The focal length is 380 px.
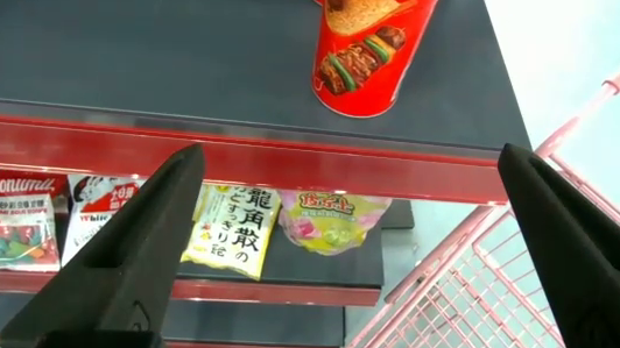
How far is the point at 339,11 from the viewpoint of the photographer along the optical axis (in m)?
0.21

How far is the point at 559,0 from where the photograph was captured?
209.1 cm

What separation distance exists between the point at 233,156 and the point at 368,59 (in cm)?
11.0

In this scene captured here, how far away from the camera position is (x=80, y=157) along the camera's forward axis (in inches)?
10.28

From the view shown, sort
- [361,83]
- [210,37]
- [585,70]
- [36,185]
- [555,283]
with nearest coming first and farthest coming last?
[555,283] < [361,83] < [210,37] < [36,185] < [585,70]

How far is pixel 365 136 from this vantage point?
0.26 meters

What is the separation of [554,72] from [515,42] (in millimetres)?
240

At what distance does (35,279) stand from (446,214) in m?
1.16

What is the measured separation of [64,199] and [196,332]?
1.623 feet

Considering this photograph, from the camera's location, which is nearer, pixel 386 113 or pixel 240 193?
pixel 386 113

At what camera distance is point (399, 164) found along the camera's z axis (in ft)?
0.89

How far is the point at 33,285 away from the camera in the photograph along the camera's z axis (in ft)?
2.02

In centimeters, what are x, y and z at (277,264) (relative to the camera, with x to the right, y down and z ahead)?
(-5.4, 15.1, 63.8)

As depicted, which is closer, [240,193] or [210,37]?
[210,37]

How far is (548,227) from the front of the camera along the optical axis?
0.09 m

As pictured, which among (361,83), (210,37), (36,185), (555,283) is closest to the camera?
(555,283)

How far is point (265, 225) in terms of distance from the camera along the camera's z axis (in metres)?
0.65

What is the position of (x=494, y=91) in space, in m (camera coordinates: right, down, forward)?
(0.150, -0.067, 0.306)

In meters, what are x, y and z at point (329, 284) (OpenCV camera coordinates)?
(0.031, 0.182, 0.631)

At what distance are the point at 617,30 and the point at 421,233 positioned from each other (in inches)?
71.40

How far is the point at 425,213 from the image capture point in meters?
1.32

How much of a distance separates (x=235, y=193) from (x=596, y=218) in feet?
2.00

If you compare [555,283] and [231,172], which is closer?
[555,283]
